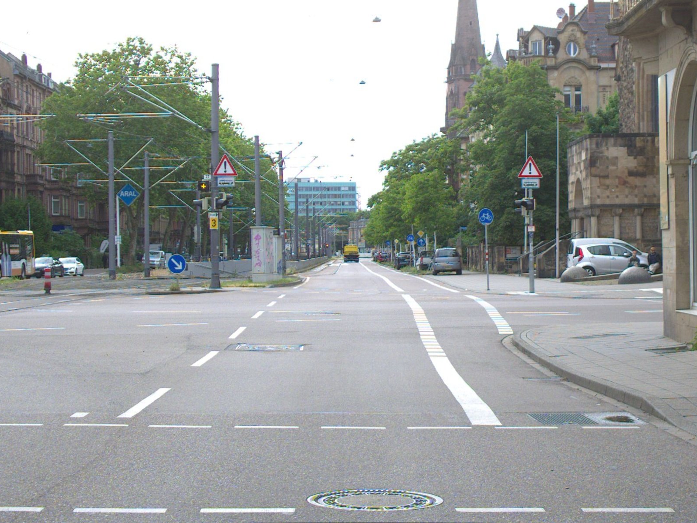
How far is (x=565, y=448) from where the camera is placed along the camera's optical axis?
11010 mm

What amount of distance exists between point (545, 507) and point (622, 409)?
5.69m

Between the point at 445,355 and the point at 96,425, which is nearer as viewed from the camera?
the point at 96,425

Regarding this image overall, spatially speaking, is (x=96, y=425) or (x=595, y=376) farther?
(x=595, y=376)

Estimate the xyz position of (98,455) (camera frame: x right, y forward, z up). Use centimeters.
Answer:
(-176, 1053, -135)

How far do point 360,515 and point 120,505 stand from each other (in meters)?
1.38

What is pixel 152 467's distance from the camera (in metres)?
9.94

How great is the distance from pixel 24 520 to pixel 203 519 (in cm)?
95

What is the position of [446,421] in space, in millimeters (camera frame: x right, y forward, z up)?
(842, 12864, -1372)

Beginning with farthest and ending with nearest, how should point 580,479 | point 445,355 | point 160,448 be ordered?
1. point 445,355
2. point 160,448
3. point 580,479

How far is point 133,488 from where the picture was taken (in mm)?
9140

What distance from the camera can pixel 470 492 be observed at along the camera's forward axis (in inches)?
352

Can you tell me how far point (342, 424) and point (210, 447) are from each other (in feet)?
6.42

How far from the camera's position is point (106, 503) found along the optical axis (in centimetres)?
867

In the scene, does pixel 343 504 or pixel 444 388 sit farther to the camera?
pixel 444 388

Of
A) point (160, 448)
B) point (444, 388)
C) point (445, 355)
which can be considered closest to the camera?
point (160, 448)

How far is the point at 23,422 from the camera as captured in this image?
12.5m

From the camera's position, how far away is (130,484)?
9.23 meters

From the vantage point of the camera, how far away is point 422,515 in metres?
8.17

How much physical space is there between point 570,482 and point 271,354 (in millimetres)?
12387

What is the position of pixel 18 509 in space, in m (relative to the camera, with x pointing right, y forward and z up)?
(-1.84, 8.37, -1.38)

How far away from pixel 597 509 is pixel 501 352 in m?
13.7

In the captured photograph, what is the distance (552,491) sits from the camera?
9.05 meters
